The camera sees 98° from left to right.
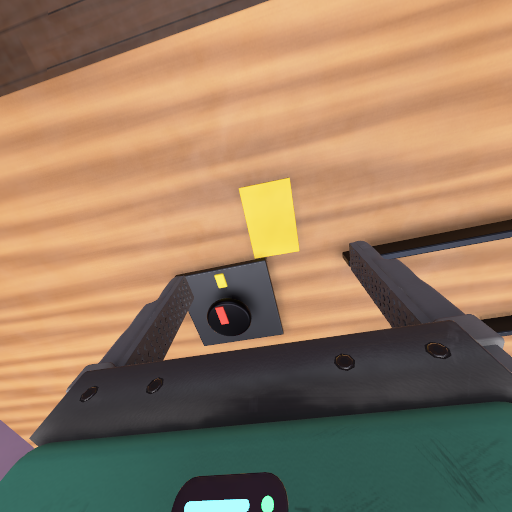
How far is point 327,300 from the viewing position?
0.30 metres

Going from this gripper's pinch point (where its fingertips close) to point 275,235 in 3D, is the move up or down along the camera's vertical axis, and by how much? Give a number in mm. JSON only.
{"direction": "up", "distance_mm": 35}

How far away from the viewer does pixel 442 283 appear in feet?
0.92

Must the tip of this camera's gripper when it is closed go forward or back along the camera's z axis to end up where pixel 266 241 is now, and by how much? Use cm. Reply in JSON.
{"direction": "forward", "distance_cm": 10.9}

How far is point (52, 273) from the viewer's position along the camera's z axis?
29.6 centimetres

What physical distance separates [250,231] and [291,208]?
53 mm

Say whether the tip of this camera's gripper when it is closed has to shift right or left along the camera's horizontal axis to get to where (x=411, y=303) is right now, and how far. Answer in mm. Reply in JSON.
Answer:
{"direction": "right", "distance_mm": 51}

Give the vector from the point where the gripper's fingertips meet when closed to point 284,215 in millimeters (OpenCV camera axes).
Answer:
(25, -56, 95)

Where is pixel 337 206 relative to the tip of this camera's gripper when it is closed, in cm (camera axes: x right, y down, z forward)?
(8.3, -6.5, 9.1)

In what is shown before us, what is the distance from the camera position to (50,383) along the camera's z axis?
39.7cm

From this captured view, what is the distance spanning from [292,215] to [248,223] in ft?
0.16

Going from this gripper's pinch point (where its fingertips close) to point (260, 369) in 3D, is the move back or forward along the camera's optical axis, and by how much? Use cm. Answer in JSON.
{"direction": "back", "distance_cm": 9.5}

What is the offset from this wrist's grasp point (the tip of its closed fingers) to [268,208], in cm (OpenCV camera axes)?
(0.7, -6.3, 9.2)

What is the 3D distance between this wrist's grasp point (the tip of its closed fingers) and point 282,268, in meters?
0.13

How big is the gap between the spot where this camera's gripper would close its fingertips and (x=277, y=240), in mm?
113

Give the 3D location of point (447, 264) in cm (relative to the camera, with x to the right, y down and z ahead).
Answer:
(23.0, 1.0, 26.7)

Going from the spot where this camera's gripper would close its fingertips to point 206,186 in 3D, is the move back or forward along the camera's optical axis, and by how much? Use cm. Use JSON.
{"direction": "forward", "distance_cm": 8.8}

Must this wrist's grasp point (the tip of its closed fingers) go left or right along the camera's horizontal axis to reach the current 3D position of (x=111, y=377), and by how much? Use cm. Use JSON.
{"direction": "left", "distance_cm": 5.0}

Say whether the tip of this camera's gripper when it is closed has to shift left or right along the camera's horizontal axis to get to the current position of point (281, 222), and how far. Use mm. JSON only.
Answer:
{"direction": "right", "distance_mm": 22}

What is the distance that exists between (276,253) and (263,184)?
81mm
